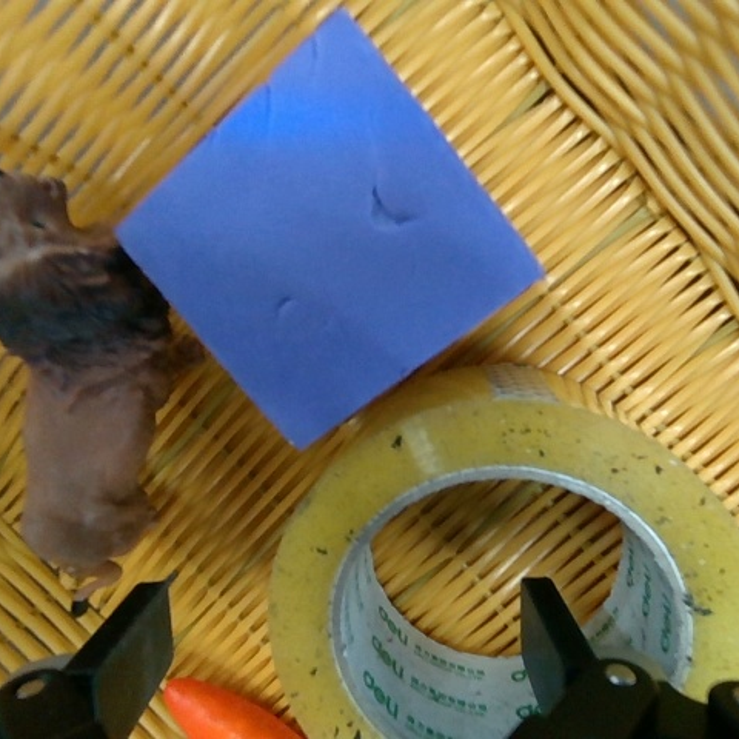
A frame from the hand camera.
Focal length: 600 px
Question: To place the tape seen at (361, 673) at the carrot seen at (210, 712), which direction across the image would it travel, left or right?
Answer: left

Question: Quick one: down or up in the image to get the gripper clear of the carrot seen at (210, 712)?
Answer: up

